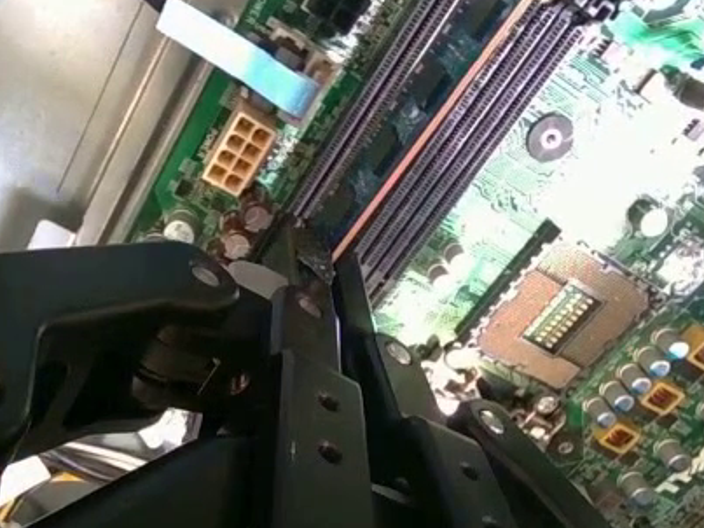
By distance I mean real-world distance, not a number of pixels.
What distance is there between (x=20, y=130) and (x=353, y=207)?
0.091 m

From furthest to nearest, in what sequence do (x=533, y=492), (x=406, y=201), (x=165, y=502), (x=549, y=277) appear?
(x=549, y=277)
(x=406, y=201)
(x=533, y=492)
(x=165, y=502)

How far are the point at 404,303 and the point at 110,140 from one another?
0.091 metres

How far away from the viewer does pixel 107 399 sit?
0.103 metres

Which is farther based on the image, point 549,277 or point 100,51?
point 549,277

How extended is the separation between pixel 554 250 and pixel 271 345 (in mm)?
109

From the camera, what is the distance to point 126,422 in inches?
4.24

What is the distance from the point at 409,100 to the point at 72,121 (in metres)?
0.087

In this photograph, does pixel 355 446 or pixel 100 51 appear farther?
pixel 100 51

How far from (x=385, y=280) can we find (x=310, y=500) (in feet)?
0.379

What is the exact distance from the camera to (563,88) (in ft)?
0.576

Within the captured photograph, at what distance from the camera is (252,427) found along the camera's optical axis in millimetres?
95

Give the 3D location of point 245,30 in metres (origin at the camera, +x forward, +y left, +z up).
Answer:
(0.160, 0.025, 0.053)

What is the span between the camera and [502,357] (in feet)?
0.681

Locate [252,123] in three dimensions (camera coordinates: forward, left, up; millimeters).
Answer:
(157, 23, 32)

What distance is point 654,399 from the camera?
0.215m

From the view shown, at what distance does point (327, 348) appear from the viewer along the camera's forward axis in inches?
4.63

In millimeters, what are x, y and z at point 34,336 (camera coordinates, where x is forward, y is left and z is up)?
(78, 37, -8)

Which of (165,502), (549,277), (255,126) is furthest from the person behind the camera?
(549,277)

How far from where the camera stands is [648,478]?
24.1 cm

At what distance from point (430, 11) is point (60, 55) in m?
0.091

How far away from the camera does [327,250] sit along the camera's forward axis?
16.6 cm

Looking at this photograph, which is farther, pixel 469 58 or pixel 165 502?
pixel 469 58
